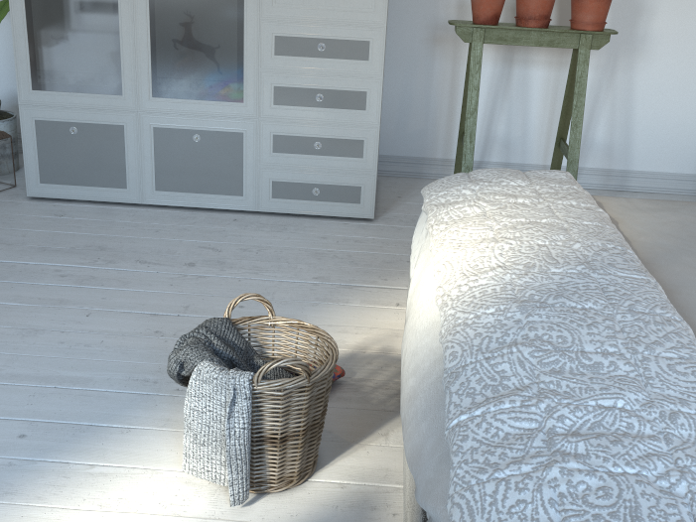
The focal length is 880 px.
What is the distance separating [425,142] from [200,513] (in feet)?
8.90

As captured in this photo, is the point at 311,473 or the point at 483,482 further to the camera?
the point at 311,473

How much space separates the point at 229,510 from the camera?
6.01 feet

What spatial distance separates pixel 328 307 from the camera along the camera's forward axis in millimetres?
2794

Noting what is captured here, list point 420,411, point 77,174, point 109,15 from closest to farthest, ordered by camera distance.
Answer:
point 420,411 < point 77,174 < point 109,15

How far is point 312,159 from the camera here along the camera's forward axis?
3501 mm

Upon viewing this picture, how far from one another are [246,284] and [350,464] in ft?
3.49

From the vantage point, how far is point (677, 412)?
43.8 inches

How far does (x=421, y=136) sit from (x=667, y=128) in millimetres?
1145

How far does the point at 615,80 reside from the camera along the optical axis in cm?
405

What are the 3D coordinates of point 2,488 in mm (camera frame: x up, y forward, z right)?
(-483, 1858, -733)

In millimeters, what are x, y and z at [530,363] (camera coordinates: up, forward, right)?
(-144, 1234, 256)

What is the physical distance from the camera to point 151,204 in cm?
364

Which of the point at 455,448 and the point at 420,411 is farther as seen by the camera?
the point at 420,411

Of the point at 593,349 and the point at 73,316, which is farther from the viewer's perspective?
the point at 73,316

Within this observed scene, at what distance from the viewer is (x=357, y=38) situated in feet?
10.9

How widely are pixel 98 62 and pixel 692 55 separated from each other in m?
3.69

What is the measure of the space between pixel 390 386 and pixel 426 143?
209 cm

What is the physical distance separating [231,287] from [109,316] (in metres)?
0.42

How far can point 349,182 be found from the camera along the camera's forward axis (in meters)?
3.53

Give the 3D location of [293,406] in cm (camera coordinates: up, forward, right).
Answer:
(-30, 180, -11)

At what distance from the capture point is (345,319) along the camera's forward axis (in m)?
2.72

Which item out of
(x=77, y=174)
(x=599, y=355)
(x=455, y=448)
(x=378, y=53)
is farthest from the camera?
(x=77, y=174)
